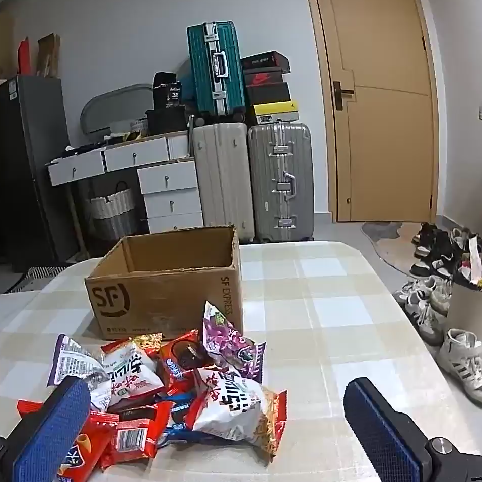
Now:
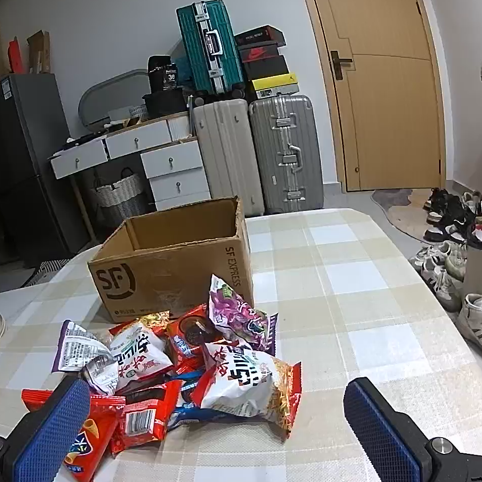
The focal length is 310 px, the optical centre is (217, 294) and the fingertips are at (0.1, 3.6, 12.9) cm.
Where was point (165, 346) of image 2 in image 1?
[156, 368]
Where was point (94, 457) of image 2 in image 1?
[84, 470]
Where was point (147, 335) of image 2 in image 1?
[140, 355]
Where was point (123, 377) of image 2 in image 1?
[114, 395]
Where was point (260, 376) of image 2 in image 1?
[250, 403]
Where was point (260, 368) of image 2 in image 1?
[249, 395]
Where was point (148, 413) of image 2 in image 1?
[139, 432]
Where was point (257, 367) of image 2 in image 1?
[247, 394]
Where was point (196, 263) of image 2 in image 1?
[191, 289]
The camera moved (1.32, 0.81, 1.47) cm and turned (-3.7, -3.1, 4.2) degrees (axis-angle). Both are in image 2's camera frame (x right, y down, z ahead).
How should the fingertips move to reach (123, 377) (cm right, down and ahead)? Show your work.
Same point in image 1: (114, 395)
Lens distortion: too large to triangulate
Estimated depth: about 32.0 cm
Right of the camera: about -10.3 cm
Down from the camera: about 9.1 cm
Offset = (right, down, depth) - fingertips = (-10.3, 9.1, 32.0) - (0.1, 3.6, 12.9) = (-10.4, 5.5, 19.1) cm
Between the fingers? no
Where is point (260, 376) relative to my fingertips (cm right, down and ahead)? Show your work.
Same point in image 1: (250, 403)
Lens distortion: small
Corrected for the turn = (250, 403) rotated by (3.7, 3.1, -4.2) degrees = (273, 378)
Shift in x = 273 - 260 = 13 px
Pixels from centre = 273 - 217 = 56 px
Depth = (focal length * move right - pixels from centre * move ahead) / shift = (310 * 1.32 - 56 * 1.47) / 13 = (409.2 - 82.32) / 13 = 326.88 / 13 = 25.1 cm
Right of the camera: about 3.7 cm
Down from the camera: about 6.9 cm
Offset = (right, down, depth) - fingertips = (3.7, 6.9, 25.1) - (0.1, 3.6, 12.9) = (3.6, 3.3, 12.2) cm
Between the fingers? no
